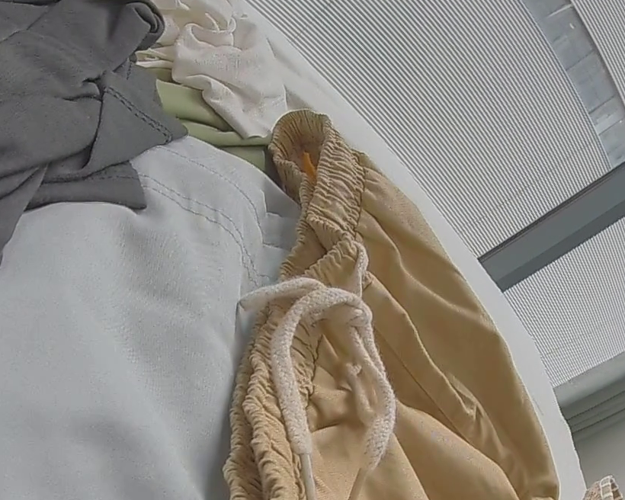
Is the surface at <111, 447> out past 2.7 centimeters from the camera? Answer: Yes
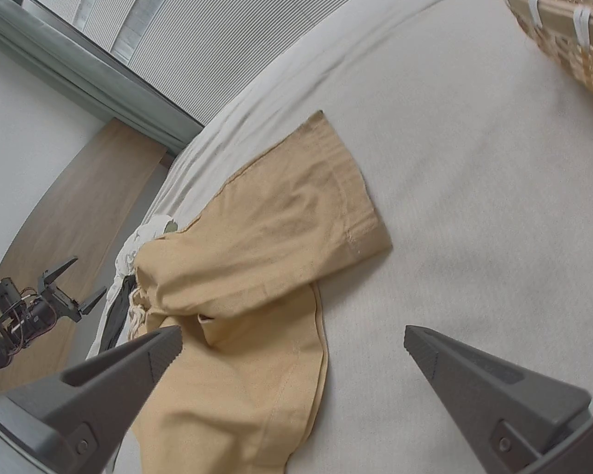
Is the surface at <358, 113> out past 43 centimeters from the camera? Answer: No
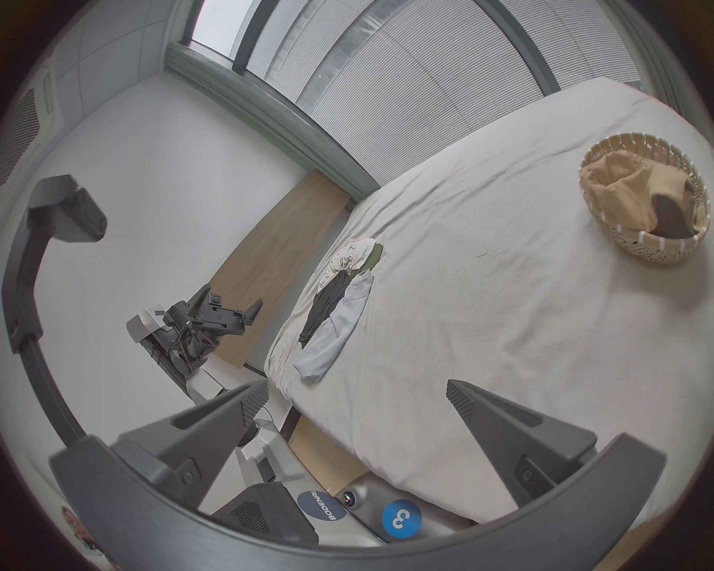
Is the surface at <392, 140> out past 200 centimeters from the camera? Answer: No
